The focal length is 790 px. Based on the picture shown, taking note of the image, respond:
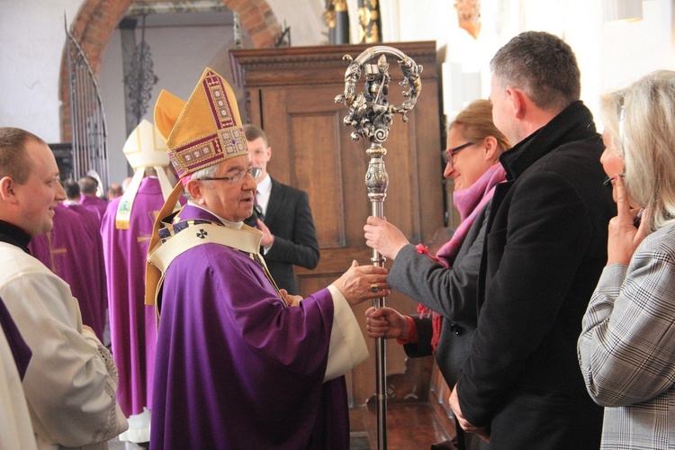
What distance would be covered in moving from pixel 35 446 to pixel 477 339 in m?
1.03

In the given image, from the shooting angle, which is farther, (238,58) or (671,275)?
(238,58)

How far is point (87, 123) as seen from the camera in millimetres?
12312

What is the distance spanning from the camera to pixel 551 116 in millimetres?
1976

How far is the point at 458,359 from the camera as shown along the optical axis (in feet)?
7.53

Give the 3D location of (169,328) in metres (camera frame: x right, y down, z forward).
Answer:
(-0.54, 0.33, 2.54)

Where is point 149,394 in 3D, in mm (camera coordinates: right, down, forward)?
(-1162, 1050, 4863)

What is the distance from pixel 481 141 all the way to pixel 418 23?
4.12 m

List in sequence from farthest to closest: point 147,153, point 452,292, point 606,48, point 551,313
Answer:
point 147,153
point 606,48
point 452,292
point 551,313

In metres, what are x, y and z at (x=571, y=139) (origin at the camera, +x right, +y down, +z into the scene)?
(0.58, -0.21, 1.95)

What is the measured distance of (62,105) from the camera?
512 inches

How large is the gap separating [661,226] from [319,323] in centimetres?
121

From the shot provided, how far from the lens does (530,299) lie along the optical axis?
1.80 m

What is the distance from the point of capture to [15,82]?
13.0 m

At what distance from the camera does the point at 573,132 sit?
195cm

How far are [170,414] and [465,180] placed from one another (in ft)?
3.93

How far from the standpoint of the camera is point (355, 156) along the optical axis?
518 cm

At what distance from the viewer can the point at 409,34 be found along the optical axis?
6789mm

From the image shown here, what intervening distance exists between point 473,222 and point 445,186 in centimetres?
301

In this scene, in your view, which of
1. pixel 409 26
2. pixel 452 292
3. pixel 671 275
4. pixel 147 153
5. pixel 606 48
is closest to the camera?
pixel 671 275

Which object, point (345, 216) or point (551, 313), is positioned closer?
point (551, 313)

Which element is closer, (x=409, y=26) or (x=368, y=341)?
(x=368, y=341)

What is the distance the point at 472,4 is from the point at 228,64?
14600 mm
